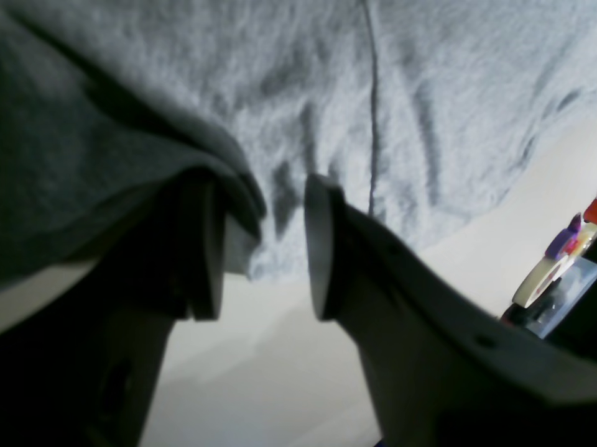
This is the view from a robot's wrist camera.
Prompt: Estimate how far the spot at (119, 207) lies from the spot at (318, 333) in the physical scene. (in millimetres) Digits only.
Response: 171

Prompt: What's the 3D distance the spot at (242, 127) to the spot at (186, 89) in millimetres? Digits only.
Response: 21

Prompt: Estimate depth: the spot at (349, 389). (in millimetres) Digits only.
Response: 341

Prompt: Any idea how far the spot at (349, 389) is from the spot at (541, 220) in millimetres? Digits only.
Response: 315

